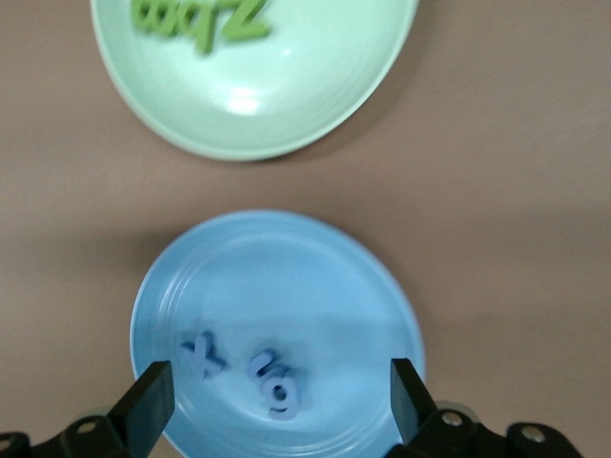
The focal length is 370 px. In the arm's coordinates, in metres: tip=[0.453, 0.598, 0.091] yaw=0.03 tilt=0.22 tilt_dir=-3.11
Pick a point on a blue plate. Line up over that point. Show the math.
Blue plate: pixel (286, 277)
Spot straight below the gripper: (319, 303)
Offset right in the picture ~ -0.022 m
Offset up in the picture ~ 0.018 m
Picture right, in the arm's axes = (cos(yaw), sin(yaw)) = (cos(0.03), sin(0.03)) = (1.000, 0.030)
Picture up, in the arm's axes = (-sin(yaw), cos(yaw)) = (-0.030, 1.000)
Move = offset right * picture right + offset up * picture up = -0.022 * (1.000, 0.030) + 0.018 * (-0.030, 1.000) = (-0.023, 0.017) m
New position = tip + move = (0.453, 0.598) + (-0.023, 0.017) = (0.430, 0.615) m
Length of the move = sqrt((-0.023)**2 + 0.017**2) = 0.029 m
Lined up before moving (within 0.02 m)? 0.029 >= 0.02, so no
